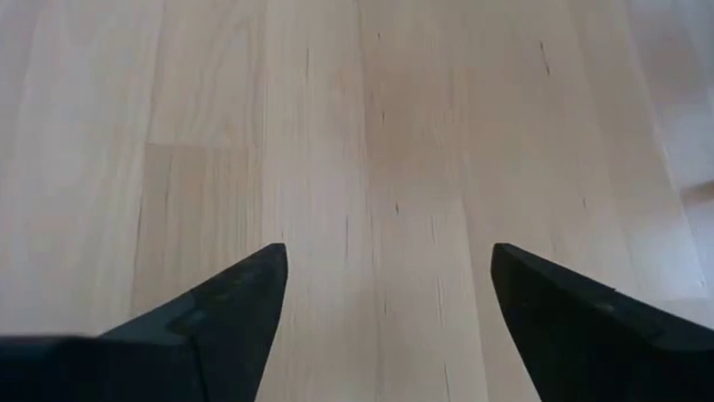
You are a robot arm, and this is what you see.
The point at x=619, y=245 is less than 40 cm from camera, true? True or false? true
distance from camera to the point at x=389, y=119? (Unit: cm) I'd say 18 cm.
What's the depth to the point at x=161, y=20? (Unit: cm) Estimated at 17 cm.
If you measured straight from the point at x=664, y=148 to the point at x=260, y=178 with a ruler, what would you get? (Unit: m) They're about 0.23 m apart.
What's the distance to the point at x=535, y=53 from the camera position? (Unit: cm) About 22 cm from the camera.
